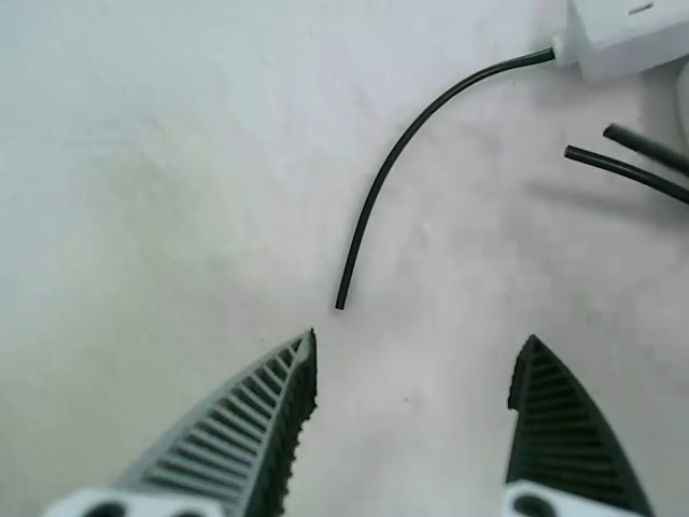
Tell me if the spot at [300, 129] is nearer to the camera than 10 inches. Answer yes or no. yes
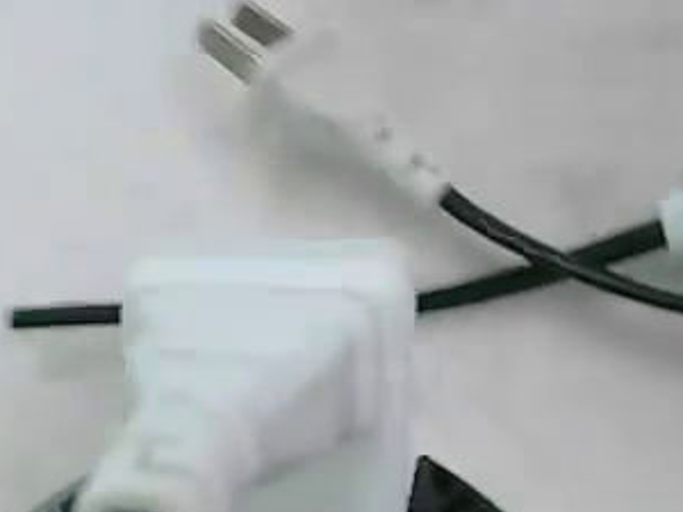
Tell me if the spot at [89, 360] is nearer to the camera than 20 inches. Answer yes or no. yes
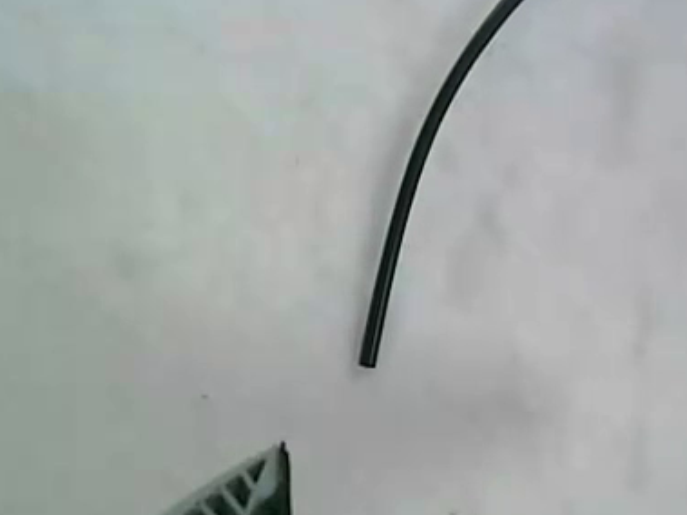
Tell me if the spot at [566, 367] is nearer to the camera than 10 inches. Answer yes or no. yes
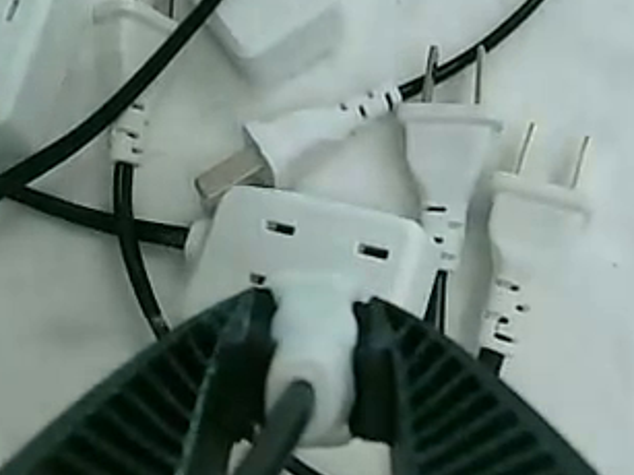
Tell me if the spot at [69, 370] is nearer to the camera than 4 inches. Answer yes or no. no
